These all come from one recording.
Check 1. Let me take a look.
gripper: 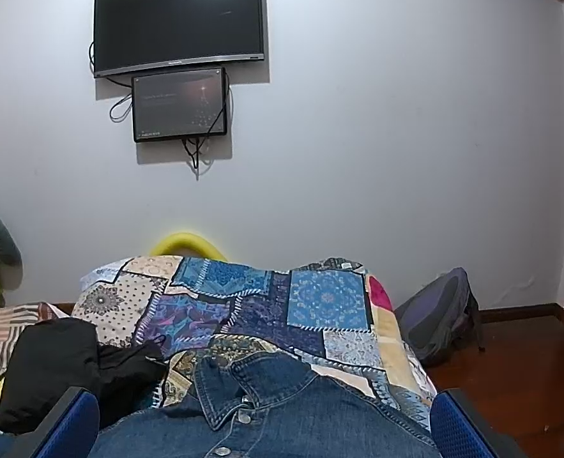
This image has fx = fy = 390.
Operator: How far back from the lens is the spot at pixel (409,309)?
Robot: About 1.62 meters.
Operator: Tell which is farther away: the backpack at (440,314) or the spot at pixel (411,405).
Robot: The backpack at (440,314).
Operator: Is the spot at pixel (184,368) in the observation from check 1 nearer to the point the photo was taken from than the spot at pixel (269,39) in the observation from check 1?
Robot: Yep.
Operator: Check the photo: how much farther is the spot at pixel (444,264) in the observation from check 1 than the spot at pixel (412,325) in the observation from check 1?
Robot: About 0.29 meters.
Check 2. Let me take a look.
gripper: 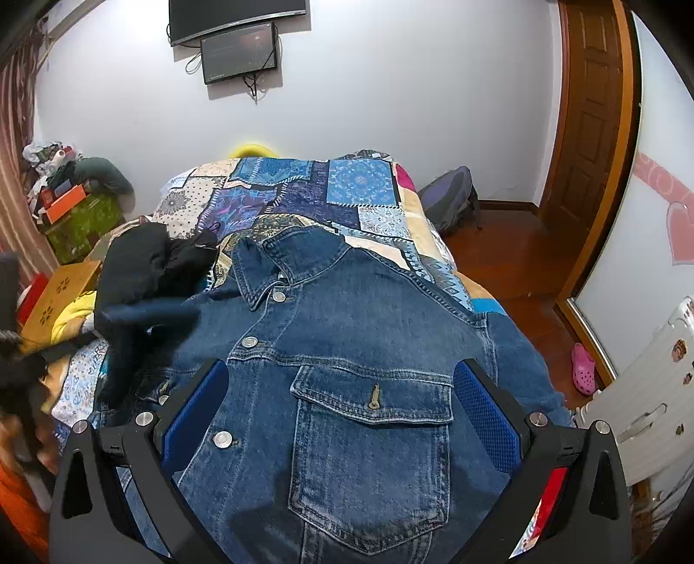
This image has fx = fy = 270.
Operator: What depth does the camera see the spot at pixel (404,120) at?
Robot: About 1.28 meters.
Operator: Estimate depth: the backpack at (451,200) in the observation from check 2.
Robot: About 1.32 meters.
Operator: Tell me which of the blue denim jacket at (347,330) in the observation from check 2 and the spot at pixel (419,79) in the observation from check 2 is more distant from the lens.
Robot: The spot at pixel (419,79) in the observation from check 2.
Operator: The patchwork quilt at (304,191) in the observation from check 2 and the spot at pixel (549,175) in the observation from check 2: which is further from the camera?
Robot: The spot at pixel (549,175) in the observation from check 2.
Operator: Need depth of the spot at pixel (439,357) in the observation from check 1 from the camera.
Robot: About 1.52 meters.
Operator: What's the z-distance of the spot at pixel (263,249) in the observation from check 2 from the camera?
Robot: About 0.34 meters.
